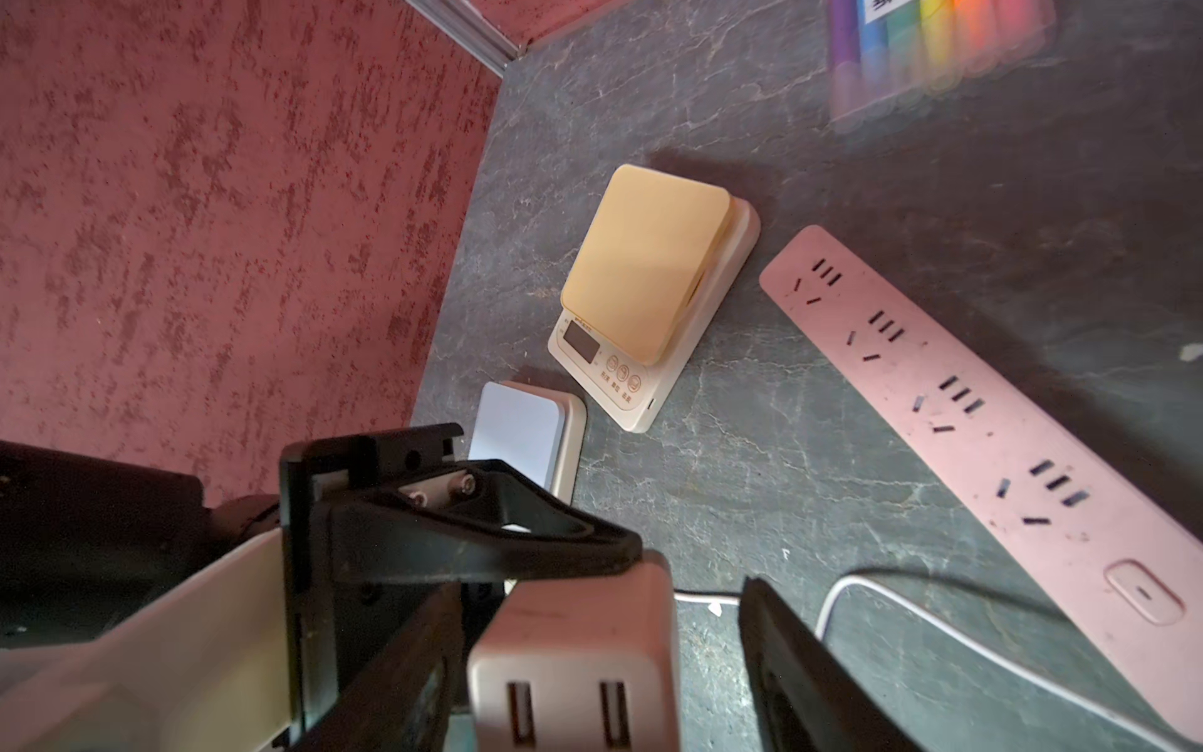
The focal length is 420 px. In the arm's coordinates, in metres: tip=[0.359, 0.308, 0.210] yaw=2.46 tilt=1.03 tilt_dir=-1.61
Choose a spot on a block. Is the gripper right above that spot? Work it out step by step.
Block: pixel (573, 650)
Where the gripper would land: (596, 609)
Offset right in the picture ≈ 0.009 m, after correcting for the viewing angle (in raw pixels, the point is left of the landing spot)
Offset up in the picture ≈ -0.003 m
Picture right, in the arm's axes = (cos(yaw), sin(yaw)) = (cos(2.46), sin(2.46)) = (-0.777, 0.630)
Picture up, in the arm's axes = (-sin(yaw), cos(yaw)) = (-0.630, -0.777)
Move = offset right × picture right + offset up × picture up = 0.009 × (-0.777, 0.630) + (-0.003) × (-0.630, -0.777) = (-0.005, 0.008) m
Target = tip + move = (0.359, 0.308) + (-0.005, 0.008) = (0.354, 0.316) m
Distance to move = √((-0.005)² + 0.008²) = 0.009 m
Lined up (within 0.02 m)? 0.009 < 0.02, so yes
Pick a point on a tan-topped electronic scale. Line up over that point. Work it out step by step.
Tan-topped electronic scale: pixel (644, 287)
Where the gripper would land: (596, 609)
Offset right in the picture ≈ -0.103 m, after correcting for the viewing angle (in raw pixels, the point is right of the landing spot)
Offset up in the picture ≈ 0.169 m
Picture right, in the arm's axes = (cos(yaw), sin(yaw)) = (cos(2.46), sin(2.46)) = (-0.777, 0.630)
Picture up, in the arm's axes = (-sin(yaw), cos(yaw)) = (-0.630, -0.777)
Move = offset right × picture right + offset up × picture up = -0.103 × (-0.777, 0.630) + 0.169 × (-0.630, -0.777) = (-0.026, -0.196) m
Target = tip + move = (0.359, 0.308) + (-0.026, -0.196) = (0.333, 0.112) m
Distance to move = √((-0.026)² + (-0.196)²) = 0.198 m
Lined up before moving (within 0.02 m)? 0.198 ≥ 0.02, so no
